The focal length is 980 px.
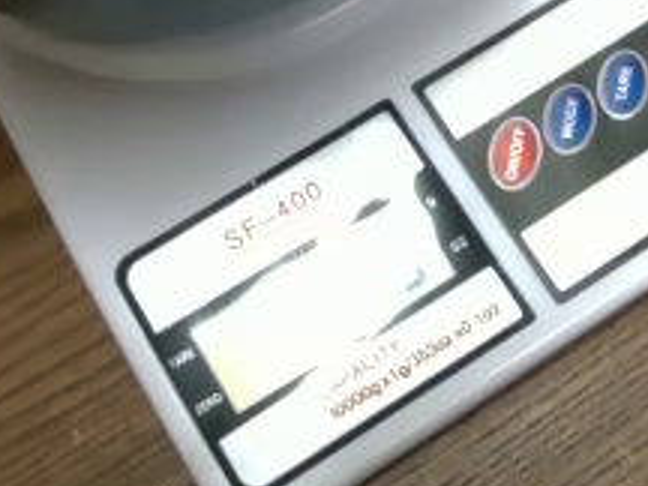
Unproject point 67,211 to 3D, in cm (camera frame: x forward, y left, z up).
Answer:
(21.0, 5.3, 0.7)

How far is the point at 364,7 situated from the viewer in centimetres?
20.9

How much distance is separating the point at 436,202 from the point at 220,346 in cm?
5.2

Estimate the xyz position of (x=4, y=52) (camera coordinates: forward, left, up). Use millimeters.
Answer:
(223, 71, 43)

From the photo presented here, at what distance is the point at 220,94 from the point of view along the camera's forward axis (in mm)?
212

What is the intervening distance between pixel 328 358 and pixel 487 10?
8.2cm

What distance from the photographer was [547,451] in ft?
0.666

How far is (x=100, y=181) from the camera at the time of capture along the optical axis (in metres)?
0.211

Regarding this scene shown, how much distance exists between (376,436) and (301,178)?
5.4 centimetres

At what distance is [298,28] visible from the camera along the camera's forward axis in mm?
205

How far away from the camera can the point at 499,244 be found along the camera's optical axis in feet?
0.654

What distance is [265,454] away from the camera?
19.6 centimetres

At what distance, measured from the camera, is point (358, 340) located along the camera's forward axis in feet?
0.650

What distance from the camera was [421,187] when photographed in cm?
20.3

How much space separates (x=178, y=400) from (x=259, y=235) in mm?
36

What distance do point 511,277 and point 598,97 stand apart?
0.044 metres

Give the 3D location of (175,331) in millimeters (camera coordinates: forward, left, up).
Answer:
(202, 29, -17)

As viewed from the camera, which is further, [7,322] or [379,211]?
[7,322]

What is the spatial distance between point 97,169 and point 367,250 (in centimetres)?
6.0
